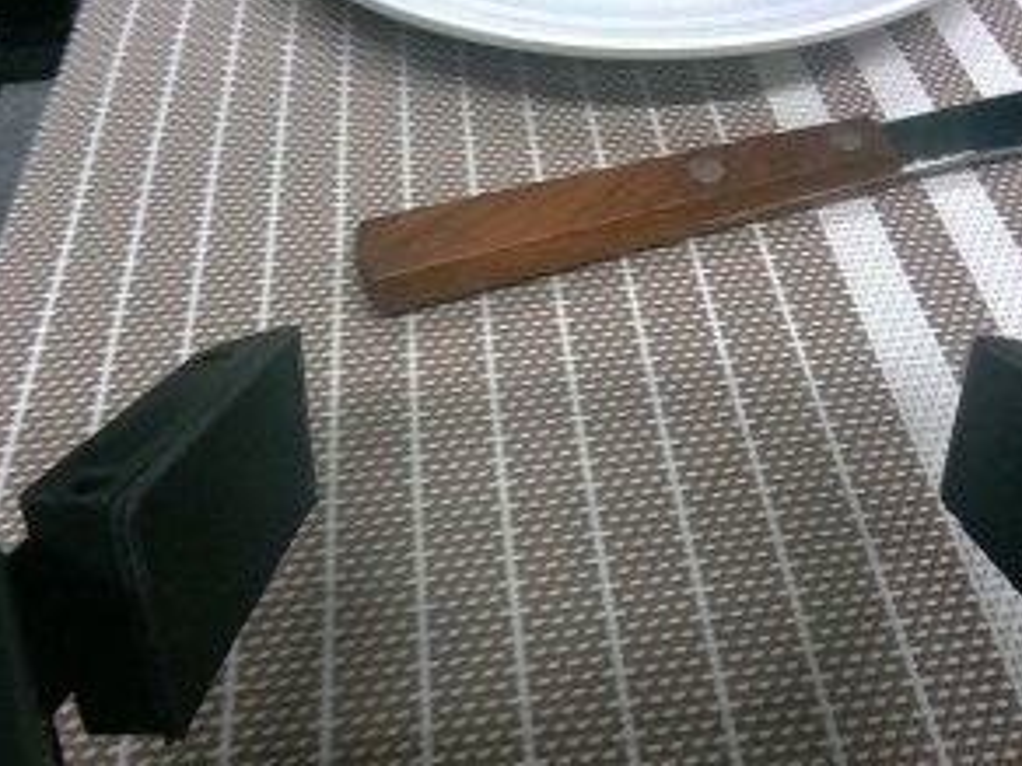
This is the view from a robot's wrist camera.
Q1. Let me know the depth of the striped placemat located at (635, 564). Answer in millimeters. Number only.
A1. 108

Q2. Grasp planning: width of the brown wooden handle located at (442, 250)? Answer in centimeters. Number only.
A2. 1.5

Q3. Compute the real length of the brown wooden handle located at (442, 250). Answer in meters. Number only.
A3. 0.100

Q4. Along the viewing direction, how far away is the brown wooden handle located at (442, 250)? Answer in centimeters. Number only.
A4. 12.8

